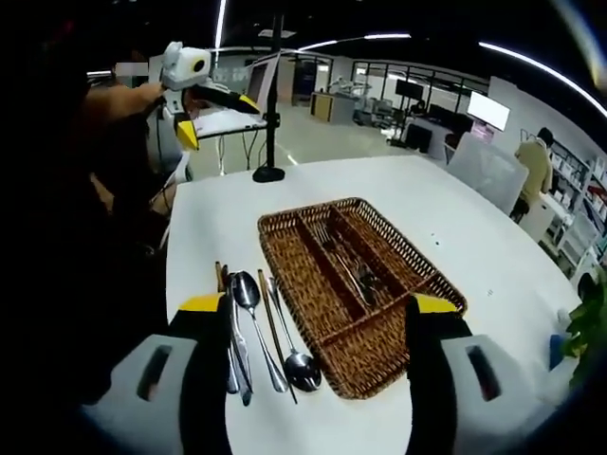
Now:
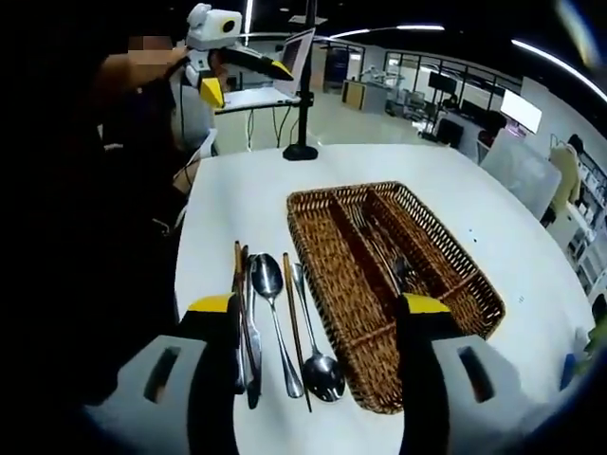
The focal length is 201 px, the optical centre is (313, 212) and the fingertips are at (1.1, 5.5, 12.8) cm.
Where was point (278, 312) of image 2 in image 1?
[258, 320]
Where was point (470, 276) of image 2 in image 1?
[430, 277]
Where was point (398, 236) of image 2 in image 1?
[360, 247]
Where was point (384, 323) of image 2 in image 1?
[350, 323]
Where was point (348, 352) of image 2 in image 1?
[318, 347]
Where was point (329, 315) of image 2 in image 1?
[300, 318]
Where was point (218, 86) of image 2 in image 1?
[192, 129]
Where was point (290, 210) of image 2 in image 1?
[261, 231]
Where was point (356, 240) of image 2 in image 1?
[319, 254]
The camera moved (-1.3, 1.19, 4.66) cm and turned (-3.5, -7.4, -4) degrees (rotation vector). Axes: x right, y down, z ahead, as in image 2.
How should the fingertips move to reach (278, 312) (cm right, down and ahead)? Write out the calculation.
Same point in image 1: (258, 320)
Lens distortion: too large to triangulate
Depth ≈ 23.0 cm
Right of the camera ≈ -4.5 cm
Down from the camera ≈ 12.8 cm
Offset = (right, down, depth) - fingertips = (-4.5, 12.8, 23.0) - (1.1, 5.5, 12.8) = (-5.6, 7.3, 10.2) cm
Between the fingers? no
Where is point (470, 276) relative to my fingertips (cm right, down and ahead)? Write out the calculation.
Same point in image 1: (430, 277)
Lens distortion: too large to triangulate
Depth ≈ 23.0 cm
Right of the camera ≈ 24.5 cm
Down from the camera ≈ 10.0 cm
Offset = (right, down, depth) - fingertips = (24.5, 10.0, 23.0) - (1.1, 5.5, 12.8) = (23.4, 4.5, 10.2) cm
Between the fingers? no
